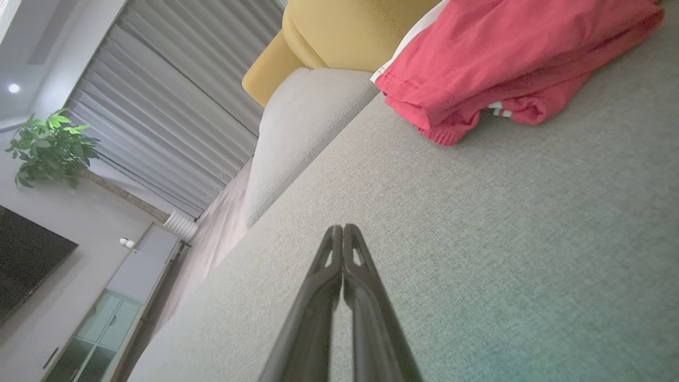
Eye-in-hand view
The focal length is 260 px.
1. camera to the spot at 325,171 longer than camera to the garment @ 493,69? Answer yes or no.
yes
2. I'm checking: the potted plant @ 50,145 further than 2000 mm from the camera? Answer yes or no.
yes
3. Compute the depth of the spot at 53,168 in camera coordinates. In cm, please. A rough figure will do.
261 cm
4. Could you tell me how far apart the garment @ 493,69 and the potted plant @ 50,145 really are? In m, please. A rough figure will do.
3.99 m
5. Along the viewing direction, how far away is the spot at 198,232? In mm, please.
3309 mm
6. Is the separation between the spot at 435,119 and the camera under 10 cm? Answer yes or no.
no
